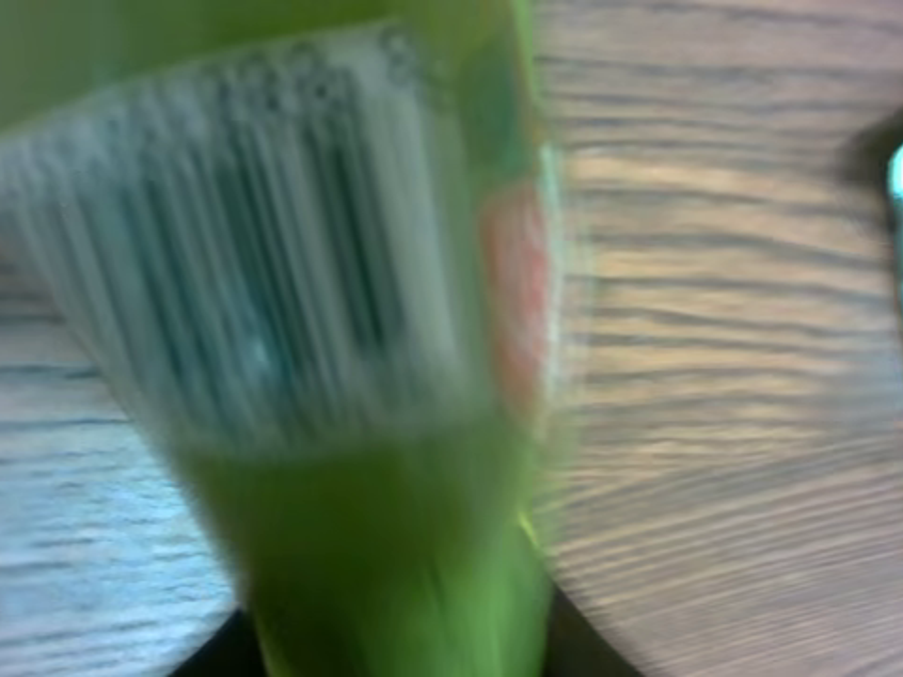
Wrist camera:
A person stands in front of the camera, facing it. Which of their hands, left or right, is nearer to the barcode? right
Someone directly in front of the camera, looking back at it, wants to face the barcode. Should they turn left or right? right
